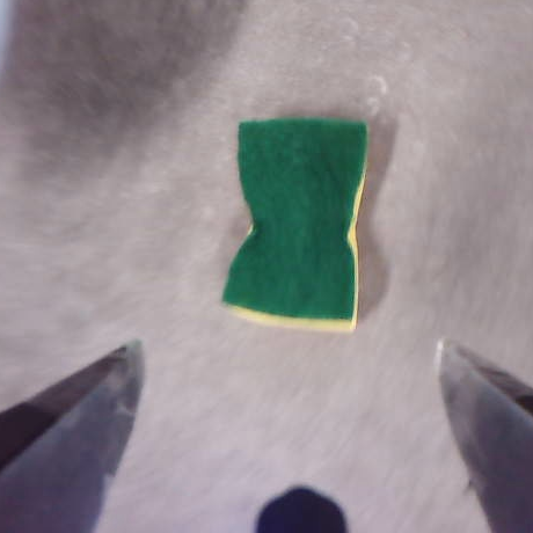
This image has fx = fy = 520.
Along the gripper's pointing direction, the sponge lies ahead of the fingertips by 12.9 cm.
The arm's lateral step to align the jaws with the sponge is 0.4 cm to the right.
